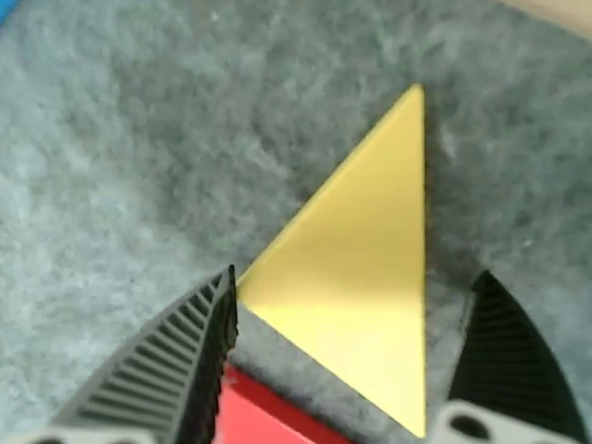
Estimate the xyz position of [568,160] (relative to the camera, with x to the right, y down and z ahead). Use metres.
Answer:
(0.066, -0.015, 0.113)

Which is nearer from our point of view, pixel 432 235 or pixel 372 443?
pixel 432 235

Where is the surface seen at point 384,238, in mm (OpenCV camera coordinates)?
(22, 4, 115)

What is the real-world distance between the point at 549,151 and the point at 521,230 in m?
0.02

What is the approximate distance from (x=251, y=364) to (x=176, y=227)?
50 millimetres

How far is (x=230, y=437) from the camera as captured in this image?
14.7 cm

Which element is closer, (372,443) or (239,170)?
(239,170)

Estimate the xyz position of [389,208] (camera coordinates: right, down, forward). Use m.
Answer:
(0.023, -0.003, 0.112)

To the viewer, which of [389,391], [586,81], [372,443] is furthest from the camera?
[372,443]

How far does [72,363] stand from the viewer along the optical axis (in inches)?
6.08

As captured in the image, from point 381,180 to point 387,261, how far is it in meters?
0.02

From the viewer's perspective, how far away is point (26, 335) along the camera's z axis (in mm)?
153

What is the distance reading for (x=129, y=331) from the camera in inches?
5.78

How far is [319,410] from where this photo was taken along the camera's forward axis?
147 mm

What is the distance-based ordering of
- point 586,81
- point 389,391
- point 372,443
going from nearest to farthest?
point 586,81
point 389,391
point 372,443

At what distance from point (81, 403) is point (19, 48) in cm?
9.7

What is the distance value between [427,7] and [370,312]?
7.5 cm

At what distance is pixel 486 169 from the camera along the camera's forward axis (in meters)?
0.12

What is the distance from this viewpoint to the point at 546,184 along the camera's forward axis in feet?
0.38

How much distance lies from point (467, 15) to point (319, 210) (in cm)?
5.6

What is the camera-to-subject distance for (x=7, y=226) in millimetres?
140

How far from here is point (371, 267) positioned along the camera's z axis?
118 millimetres

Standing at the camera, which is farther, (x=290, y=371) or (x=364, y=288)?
(x=290, y=371)
